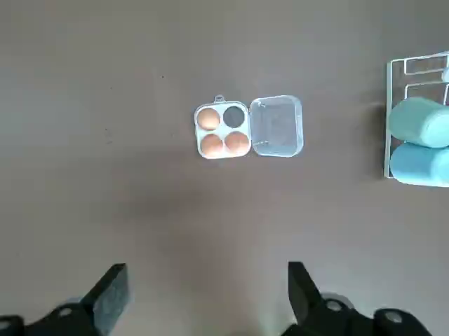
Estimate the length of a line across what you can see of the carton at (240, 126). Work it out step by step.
Actual span ≈ 19.8 cm
Edge pixels: (195, 127), (302, 125)
Apparent span = √((302 − 195)² + (127 − 125)²) = 107 px
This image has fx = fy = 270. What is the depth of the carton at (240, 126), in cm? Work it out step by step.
Distance from the camera = focal length × actual span / apparent span = 270 × 19.8 / 107 = 50.0 cm
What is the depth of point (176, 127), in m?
0.544
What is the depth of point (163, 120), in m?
0.542
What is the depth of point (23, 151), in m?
0.559
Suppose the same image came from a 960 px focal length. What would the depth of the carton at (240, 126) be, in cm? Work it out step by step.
Distance from the camera = focal length × actual span / apparent span = 960 × 19.8 / 107 = 177.6 cm
